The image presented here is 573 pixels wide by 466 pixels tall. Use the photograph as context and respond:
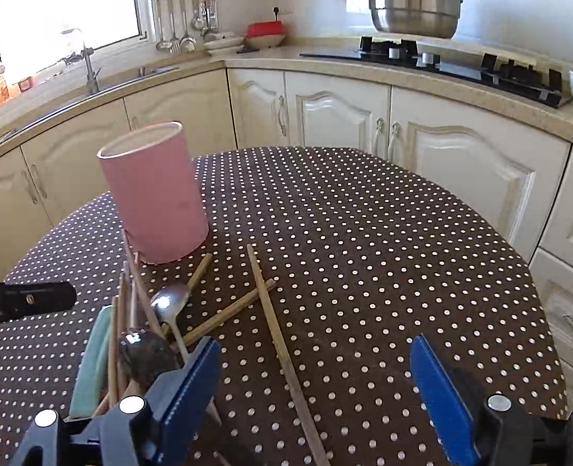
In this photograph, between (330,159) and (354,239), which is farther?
(330,159)

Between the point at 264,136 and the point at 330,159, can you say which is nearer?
the point at 330,159

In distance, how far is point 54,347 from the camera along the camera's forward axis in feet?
0.700

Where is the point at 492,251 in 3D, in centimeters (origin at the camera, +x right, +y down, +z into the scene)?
(18.6, 1.5, 25.1)

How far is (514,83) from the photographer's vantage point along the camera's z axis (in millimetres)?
565

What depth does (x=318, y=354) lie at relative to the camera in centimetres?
19.5

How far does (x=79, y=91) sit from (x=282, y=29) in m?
1.156

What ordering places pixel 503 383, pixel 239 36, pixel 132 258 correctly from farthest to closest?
1. pixel 239 36
2. pixel 132 258
3. pixel 503 383

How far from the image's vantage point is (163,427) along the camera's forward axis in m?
0.067

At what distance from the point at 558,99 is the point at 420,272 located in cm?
63.3

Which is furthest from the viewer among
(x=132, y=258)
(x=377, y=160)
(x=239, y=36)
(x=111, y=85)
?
(x=239, y=36)

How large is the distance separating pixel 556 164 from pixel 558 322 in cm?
35.4

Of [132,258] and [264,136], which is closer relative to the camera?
[132,258]

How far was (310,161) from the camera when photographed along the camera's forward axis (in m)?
0.432

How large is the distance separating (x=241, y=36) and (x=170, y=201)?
5.656 feet

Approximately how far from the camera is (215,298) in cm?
24.6

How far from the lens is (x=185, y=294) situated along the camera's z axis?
230mm

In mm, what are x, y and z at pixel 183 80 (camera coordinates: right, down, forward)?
(-417, -605, 1136)

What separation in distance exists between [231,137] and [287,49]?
503mm

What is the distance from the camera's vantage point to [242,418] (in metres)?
0.163

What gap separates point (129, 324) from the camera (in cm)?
20.3

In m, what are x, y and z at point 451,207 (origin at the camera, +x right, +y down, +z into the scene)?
(0.177, -0.030, 0.317)

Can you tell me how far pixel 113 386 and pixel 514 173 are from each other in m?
0.663
